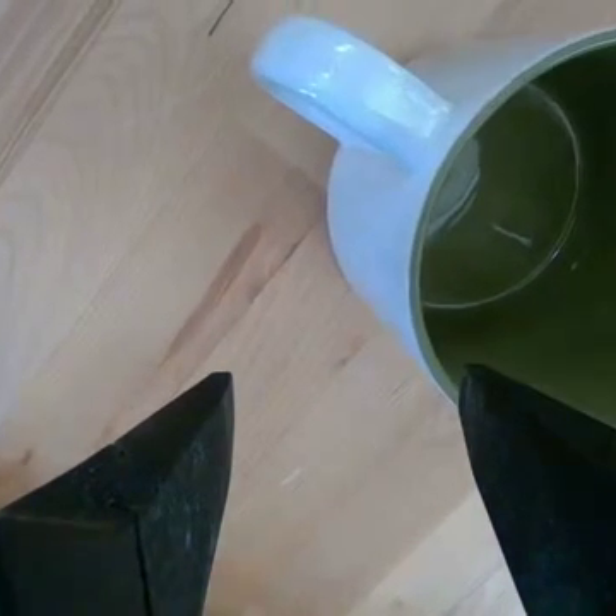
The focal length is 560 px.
Copying the photo's arrangement of the mug and the handle onto a shelf, which side would the handle occupy, left or right?
=> Left
Suppose the mug gets packed so it sits right over the handle. In the photo, does the mug move left or right?
=> Left
